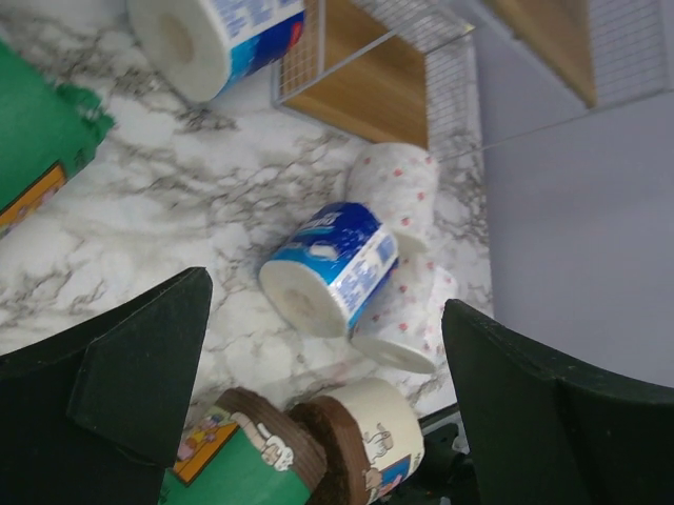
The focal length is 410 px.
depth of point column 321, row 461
350 mm
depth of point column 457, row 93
779 mm
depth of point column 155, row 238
371 mm
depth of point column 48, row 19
327 mm
